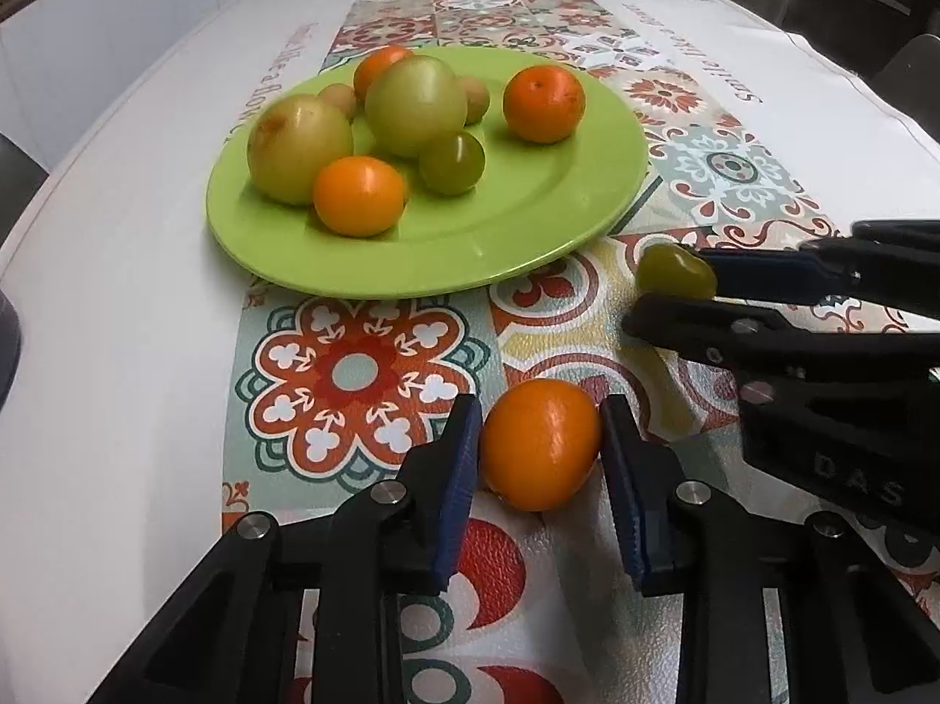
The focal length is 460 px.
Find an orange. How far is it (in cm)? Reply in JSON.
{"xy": [540, 444], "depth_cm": 10.4}
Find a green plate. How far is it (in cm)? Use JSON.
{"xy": [545, 246], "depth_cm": 15.7}
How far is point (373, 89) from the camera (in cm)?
18.7
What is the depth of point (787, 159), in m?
0.258
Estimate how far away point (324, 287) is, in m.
0.139
